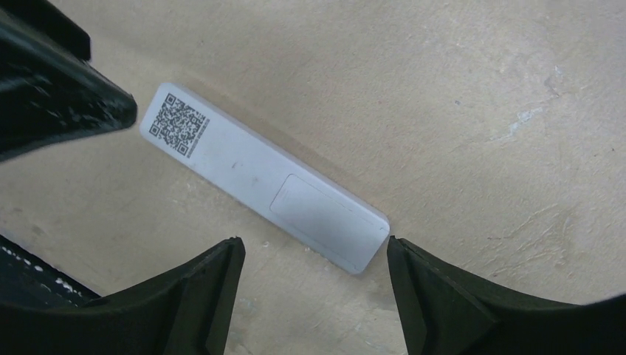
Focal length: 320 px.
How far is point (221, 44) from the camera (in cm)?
18.8
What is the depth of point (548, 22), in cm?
16.6
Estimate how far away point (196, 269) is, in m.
0.100
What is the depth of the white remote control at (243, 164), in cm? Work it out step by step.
Physical size ≈ 14.8 cm
Edges: (150, 104), (376, 250)
Size in the image = sqrt((376 - 150)^2 + (250 - 104)^2) = 269 px
Distance = focal length * physical size / size in the image = 320 * 14.8 / 269 = 17.6 cm
